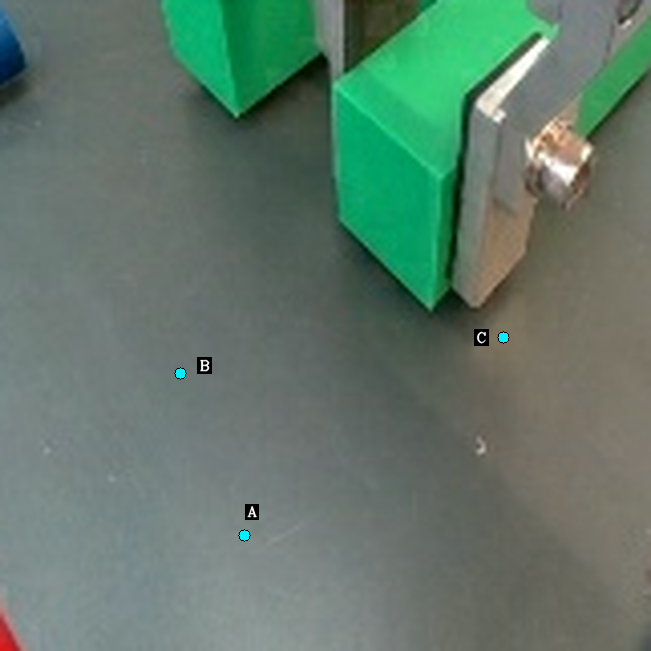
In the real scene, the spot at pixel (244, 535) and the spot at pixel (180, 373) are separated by 33 millimeters, point to point.
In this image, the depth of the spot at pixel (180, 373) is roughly 141 millimeters.
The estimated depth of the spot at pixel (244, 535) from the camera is 122 millimeters.
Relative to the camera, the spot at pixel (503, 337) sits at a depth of 139 millimeters.
